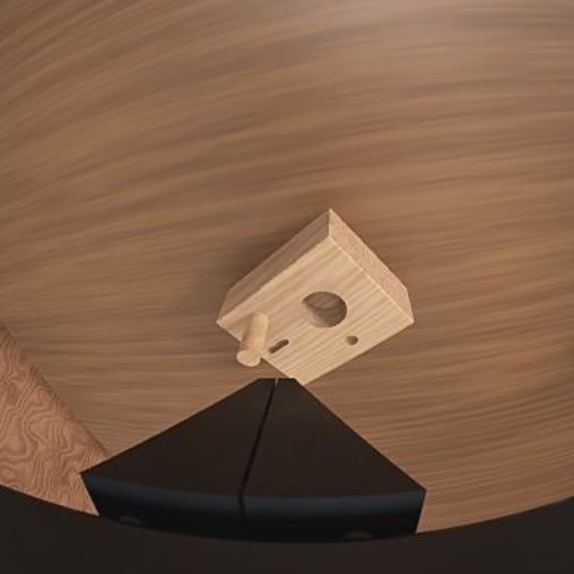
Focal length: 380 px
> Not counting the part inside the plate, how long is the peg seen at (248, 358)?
approximately 2.6 centimeters
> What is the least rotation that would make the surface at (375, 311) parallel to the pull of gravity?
approximately 90 degrees
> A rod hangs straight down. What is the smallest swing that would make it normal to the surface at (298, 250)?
approximately 89 degrees
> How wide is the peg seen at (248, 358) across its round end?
approximately 1.0 centimeters
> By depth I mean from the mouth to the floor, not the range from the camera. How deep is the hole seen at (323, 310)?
approximately 1.5 centimeters
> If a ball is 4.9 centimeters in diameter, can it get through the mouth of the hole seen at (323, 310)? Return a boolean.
false
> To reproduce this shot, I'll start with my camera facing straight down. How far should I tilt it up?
approximately 37 degrees
